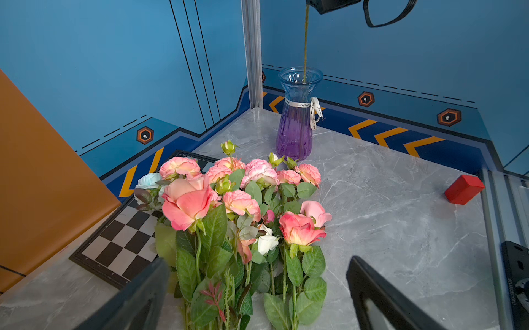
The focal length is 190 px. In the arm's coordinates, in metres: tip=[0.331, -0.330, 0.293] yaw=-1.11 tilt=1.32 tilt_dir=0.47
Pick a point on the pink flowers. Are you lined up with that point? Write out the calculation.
Pink flowers: pixel (243, 199)
Where the gripper would land if lowered straight down: below the picture
Error right in the picture: about -0.031 m
Error up in the picture: about 0.145 m
Picture right, in the arm's axes = (cos(yaw), sin(yaw)) = (cos(-1.11), sin(-1.11)) = (0.445, -0.896)
Picture up, in the arm's axes = (-sin(yaw), cos(yaw)) = (0.896, 0.445)
Move = error right * picture right + error up * picture up = -0.031 * (0.445, -0.896) + 0.145 * (0.896, 0.445) = (0.116, 0.092) m
Goal = tip + move = (0.331, -0.330) + (0.116, 0.092) = (0.447, -0.238) m
Length of the move = sqrt(0.116^2 + 0.092^2) = 0.148 m
Lined up (within 0.02 m)? 0.148 >= 0.02, so no
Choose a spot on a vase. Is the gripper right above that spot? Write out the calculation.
Vase: pixel (296, 128)
Where the gripper would land if lowered straight down: below the picture
Error right in the picture: about 0.090 m
Error up in the picture: about 0.373 m
Picture right, in the arm's axes = (cos(yaw), sin(yaw)) = (cos(-1.11), sin(-1.11)) = (0.445, -0.896)
Picture up, in the arm's axes = (-sin(yaw), cos(yaw)) = (0.896, 0.445)
Move = error right * picture right + error up * picture up = 0.090 * (0.445, -0.896) + 0.373 * (0.896, 0.445) = (0.374, 0.085) m
Goal = tip + move = (0.331, -0.330) + (0.374, 0.085) = (0.705, -0.245) m
Length of the move = sqrt(0.374^2 + 0.085^2) = 0.384 m
Lined up (within 0.02 m)? 0.384 >= 0.02, so no
